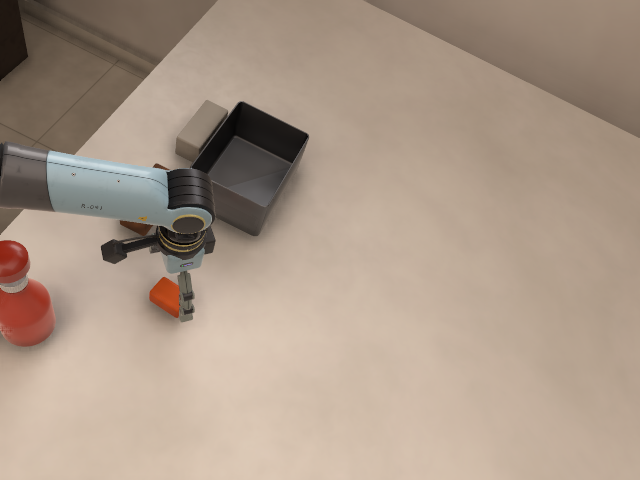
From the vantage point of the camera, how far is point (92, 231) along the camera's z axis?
3.314ft

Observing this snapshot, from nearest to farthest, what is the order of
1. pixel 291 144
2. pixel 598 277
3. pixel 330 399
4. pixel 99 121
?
pixel 330 399
pixel 291 144
pixel 598 277
pixel 99 121

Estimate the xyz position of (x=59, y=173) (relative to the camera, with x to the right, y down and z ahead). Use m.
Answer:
(-0.286, -0.073, 0.652)

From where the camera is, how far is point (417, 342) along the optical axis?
1062 mm

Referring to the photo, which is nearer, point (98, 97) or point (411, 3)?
point (411, 3)

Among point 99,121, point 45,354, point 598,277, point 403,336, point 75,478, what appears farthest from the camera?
point 99,121

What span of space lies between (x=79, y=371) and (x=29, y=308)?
132mm

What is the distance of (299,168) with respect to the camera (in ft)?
3.94

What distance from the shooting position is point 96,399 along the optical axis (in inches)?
34.33

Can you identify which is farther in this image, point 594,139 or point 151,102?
point 594,139

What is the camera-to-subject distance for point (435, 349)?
1.06 meters

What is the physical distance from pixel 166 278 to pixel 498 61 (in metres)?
1.18

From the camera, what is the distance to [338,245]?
1.13m

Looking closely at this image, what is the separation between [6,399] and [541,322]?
0.93 meters

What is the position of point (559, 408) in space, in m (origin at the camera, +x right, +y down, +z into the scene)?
(0.431, 0.303, 1.068)

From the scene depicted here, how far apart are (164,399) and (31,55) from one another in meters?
1.71

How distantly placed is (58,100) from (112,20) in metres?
0.35

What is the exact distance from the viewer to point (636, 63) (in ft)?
5.03

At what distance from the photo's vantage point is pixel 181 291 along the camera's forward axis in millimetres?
866

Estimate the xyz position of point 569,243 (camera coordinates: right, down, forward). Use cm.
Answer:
(54.2, 0.8, 128.9)

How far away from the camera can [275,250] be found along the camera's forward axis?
1085 mm

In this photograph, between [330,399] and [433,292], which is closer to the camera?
[330,399]

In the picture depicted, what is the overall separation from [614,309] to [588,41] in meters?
0.73
